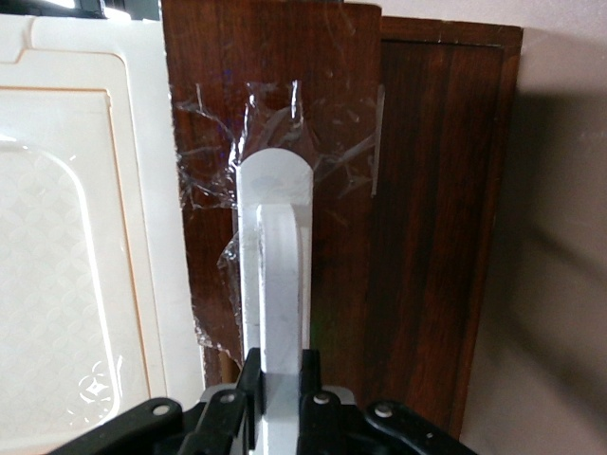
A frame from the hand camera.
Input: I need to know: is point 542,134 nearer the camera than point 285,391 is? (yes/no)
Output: No.
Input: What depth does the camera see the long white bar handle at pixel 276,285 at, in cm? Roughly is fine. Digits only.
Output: 13
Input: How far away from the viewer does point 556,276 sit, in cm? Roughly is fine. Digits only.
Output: 21
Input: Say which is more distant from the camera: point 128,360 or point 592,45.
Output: point 128,360
